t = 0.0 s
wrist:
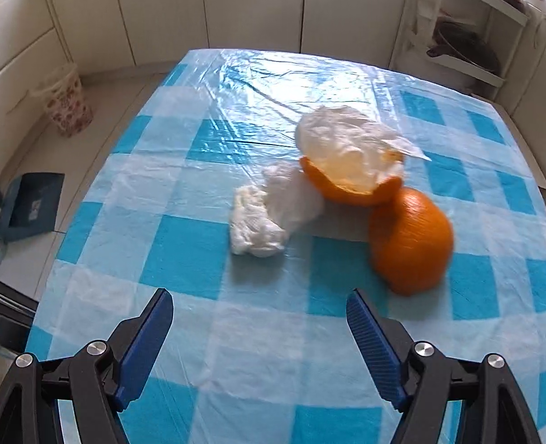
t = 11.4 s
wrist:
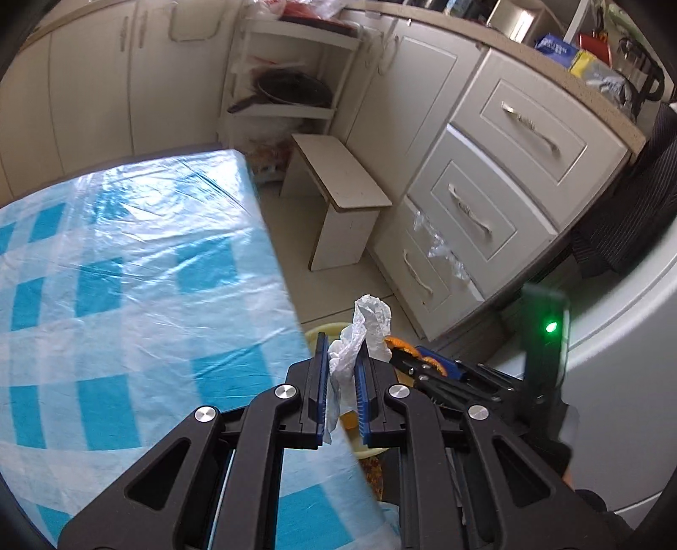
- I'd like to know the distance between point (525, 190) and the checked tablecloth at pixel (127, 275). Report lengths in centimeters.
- My estimate is 57.4 centimeters.
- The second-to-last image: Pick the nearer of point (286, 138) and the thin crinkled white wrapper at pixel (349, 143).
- The thin crinkled white wrapper at pixel (349, 143), by the look of it.
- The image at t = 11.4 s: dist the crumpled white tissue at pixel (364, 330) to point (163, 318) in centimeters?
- They're about 15.5 centimeters apart.
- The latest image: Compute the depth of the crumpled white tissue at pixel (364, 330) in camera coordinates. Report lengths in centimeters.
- Maybe 11.8 centimeters.
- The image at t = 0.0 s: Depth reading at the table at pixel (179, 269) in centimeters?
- 17.0 centimeters.
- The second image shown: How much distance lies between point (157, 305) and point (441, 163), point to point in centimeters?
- Roughly 57.1 centimeters in a straight line.
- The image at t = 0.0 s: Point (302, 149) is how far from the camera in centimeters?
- Close to 20.1 centimeters.
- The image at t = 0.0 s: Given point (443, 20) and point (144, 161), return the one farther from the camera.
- Point (443, 20) is further.
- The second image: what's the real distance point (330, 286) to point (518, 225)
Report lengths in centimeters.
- Straight line: 52.6 centimeters.
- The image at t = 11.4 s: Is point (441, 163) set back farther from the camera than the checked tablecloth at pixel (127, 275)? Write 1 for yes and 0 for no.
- 1
